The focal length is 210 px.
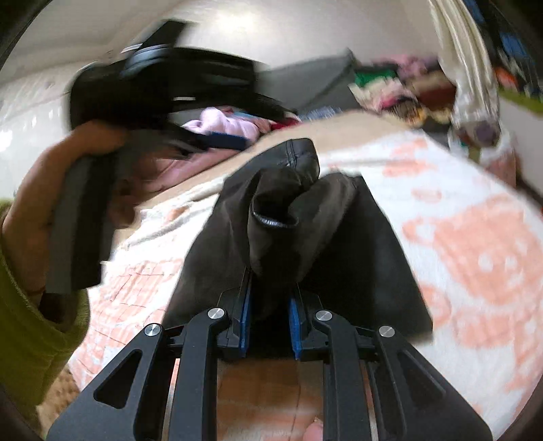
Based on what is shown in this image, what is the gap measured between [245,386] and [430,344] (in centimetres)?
16.5

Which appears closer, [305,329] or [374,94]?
[305,329]

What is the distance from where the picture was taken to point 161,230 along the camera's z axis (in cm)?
49.7

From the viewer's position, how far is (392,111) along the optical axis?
115.8 cm

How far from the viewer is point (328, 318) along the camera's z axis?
7.4 cm

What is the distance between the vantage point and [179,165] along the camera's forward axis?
104.9cm

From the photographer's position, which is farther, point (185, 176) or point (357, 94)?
point (357, 94)

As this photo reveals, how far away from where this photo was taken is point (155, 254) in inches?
16.04

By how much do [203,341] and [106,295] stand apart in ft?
1.388

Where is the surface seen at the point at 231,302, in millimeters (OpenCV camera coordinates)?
(-17, 35, 87)

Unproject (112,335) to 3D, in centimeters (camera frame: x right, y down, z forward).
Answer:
(-25.3, 18.1, 22.6)

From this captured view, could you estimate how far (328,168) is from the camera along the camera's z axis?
51.3 centimetres

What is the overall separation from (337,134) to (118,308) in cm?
103.0

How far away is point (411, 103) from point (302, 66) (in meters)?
1.082

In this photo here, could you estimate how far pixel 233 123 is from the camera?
119.9 centimetres

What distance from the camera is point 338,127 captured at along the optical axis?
3.435 feet

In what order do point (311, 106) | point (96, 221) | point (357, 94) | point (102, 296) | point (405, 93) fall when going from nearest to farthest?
1. point (96, 221)
2. point (102, 296)
3. point (405, 93)
4. point (357, 94)
5. point (311, 106)

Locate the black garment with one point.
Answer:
(284, 210)
